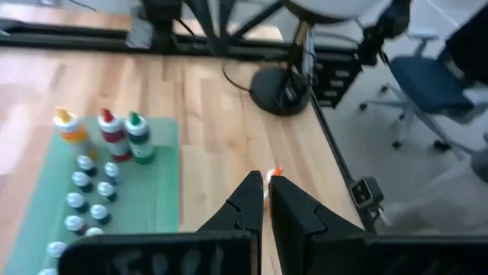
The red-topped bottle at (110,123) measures 3 cm across.
